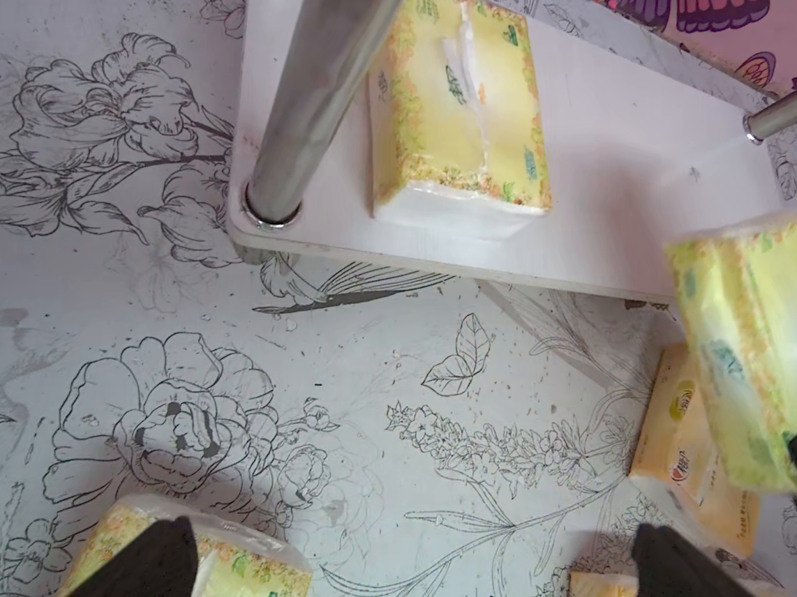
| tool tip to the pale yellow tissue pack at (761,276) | 21.5 cm |
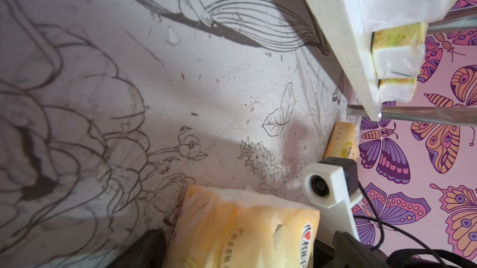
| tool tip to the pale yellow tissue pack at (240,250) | 2.0 cm |
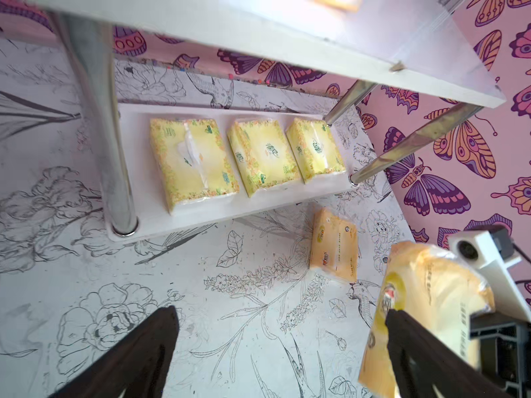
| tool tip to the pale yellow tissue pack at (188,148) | 27.4 cm |
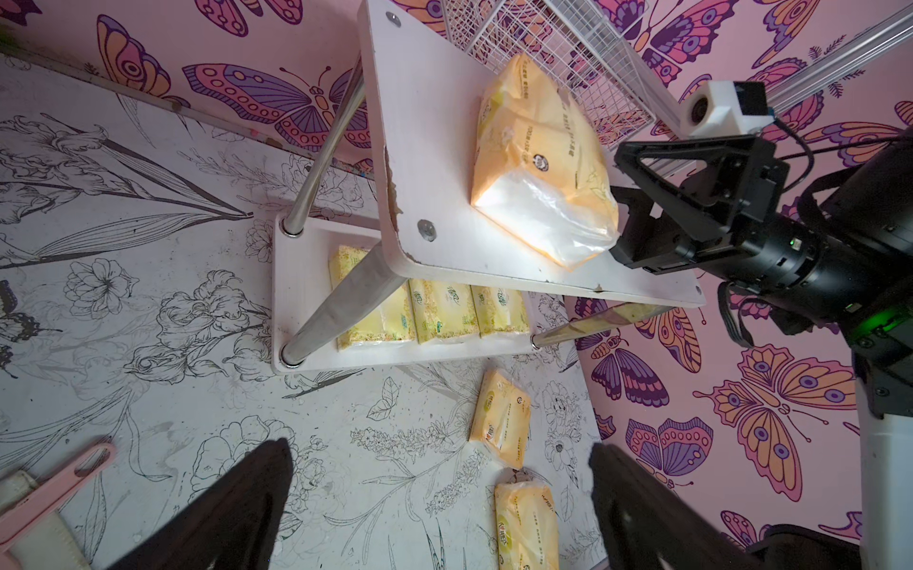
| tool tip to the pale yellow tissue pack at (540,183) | 14.4 cm |
